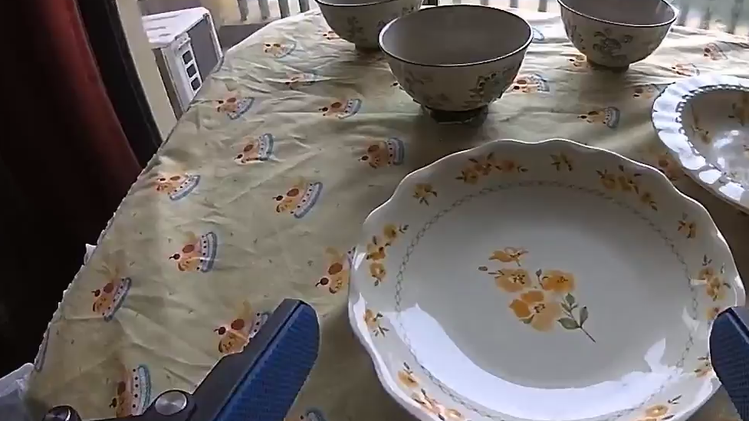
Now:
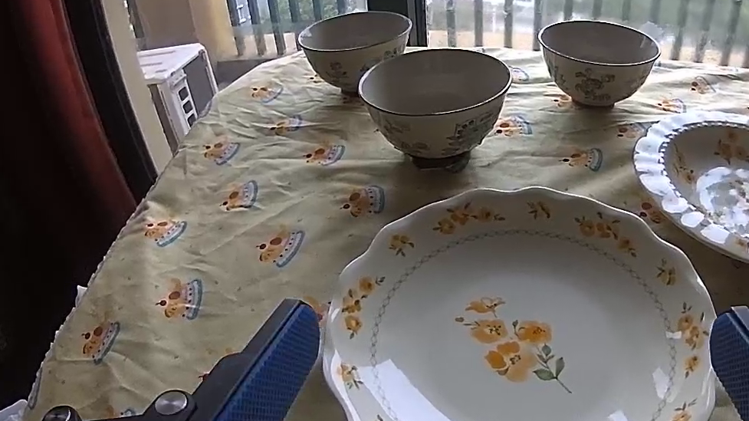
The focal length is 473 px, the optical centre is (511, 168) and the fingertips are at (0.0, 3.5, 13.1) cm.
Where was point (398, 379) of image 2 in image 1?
[424, 325]
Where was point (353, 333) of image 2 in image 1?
[378, 280]
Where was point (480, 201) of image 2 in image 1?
[503, 151]
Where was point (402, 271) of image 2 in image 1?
[425, 219]
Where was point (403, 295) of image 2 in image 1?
[427, 243]
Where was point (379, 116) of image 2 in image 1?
[401, 67]
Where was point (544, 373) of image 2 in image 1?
[569, 322]
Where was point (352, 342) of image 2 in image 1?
[377, 289]
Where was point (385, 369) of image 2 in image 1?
[410, 315]
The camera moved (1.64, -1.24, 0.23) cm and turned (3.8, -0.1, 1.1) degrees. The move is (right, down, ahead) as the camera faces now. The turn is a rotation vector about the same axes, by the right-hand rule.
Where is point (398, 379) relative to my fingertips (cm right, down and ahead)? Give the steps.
Same point in image 1: (424, 325)
Lens distortion: too large to triangulate
Estimated depth ≈ 23.4 cm
Right of the camera ≈ -6.2 cm
Down from the camera ≈ 11.4 cm
Offset = (right, down, depth) − fingertips = (-6.2, 11.4, 23.4) − (0.0, 3.5, 13.1) = (-6.2, 7.9, 10.3) cm
Between the fingers? no
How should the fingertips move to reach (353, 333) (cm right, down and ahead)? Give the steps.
Same point in image 1: (378, 280)
Lens distortion: too large to triangulate
Estimated depth ≈ 24.0 cm
Right of the camera ≈ -8.7 cm
Down from the camera ≈ 9.1 cm
Offset = (right, down, depth) − fingertips = (-8.7, 9.1, 24.0) − (0.0, 3.5, 13.1) = (-8.7, 5.6, 10.9) cm
Between the fingers? no
